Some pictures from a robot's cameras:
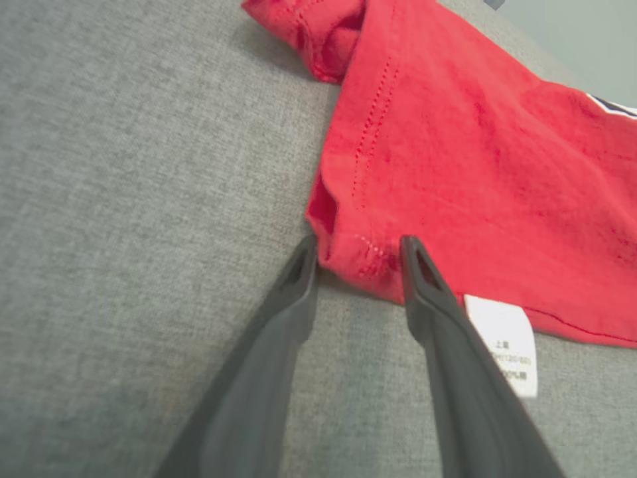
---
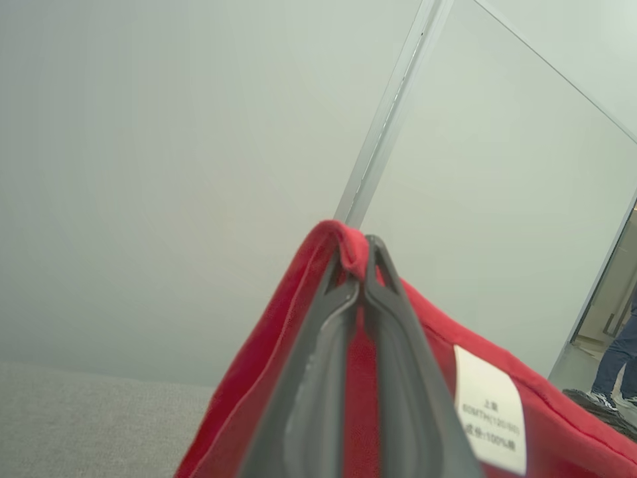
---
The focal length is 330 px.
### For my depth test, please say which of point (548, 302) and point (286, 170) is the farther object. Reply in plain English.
In terms of distance to the camera, between point (548, 302) and point (286, 170) the larger belongs to point (548, 302).

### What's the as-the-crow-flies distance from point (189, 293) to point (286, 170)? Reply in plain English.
In the real scene, point (189, 293) and point (286, 170) are separated by 32.6 centimetres, point to point.

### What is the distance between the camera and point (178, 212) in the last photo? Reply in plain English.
The camera sees point (178, 212) in the last photo at a depth of 65.9 centimetres.

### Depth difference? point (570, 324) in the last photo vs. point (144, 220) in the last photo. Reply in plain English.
Point (570, 324) in the last photo is more remote from the camera than point (144, 220) in the last photo by 44.4 centimetres.

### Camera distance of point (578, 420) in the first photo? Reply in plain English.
Point (578, 420) in the first photo is at a depth of 12.4 centimetres.

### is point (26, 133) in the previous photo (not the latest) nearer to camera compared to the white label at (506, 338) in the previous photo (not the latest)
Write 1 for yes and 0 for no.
1

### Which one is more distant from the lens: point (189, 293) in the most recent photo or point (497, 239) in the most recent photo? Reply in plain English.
Looking at point (189, 293) in the most recent photo and point (497, 239) in the most recent photo, the one further back is point (497, 239) in the most recent photo.

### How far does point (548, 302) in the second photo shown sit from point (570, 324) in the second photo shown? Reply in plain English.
The distance from point (570, 324) in the second photo shown to point (548, 302) in the second photo shown is 15.4 centimetres.

